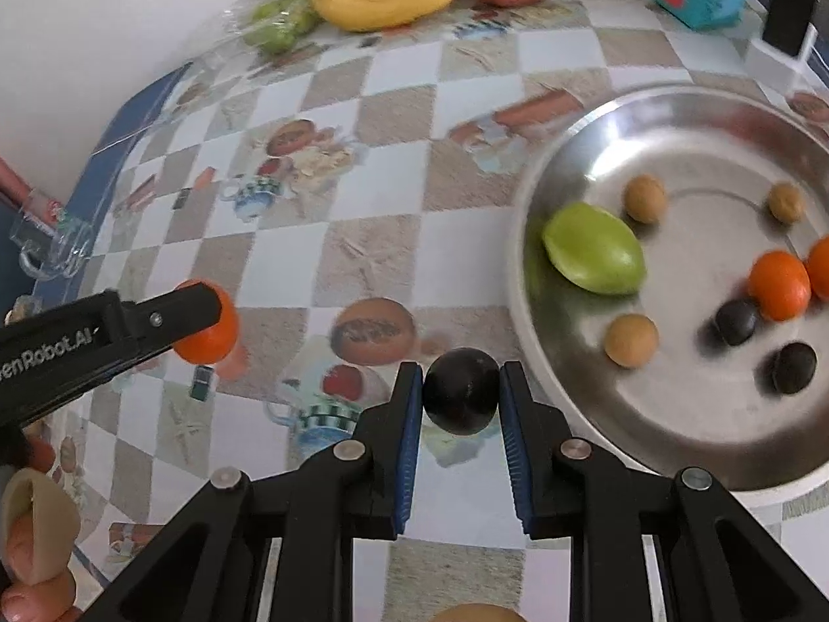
Which way would a fan aimed from the small orange fruit located at (780, 288) at the green fruit located at (594, 250) push the air, left or right as seen by the camera?
left
If someone looked at this image through the back of the sheet, on which side of the small orange fruit located at (780, 288) would they see the green fruit located at (594, 250), left or right?
right
If you rotated this photo by 180 degrees, would the green fruit located at (594, 250) be the higher of the two, compared with the dark round fruit located at (463, 381)?
no
If you slide a sheet of paper up over the printed photo from its bottom edge, which of the dark round fruit located at (463, 381) or the green fruit located at (594, 250) gets hidden first?
the dark round fruit
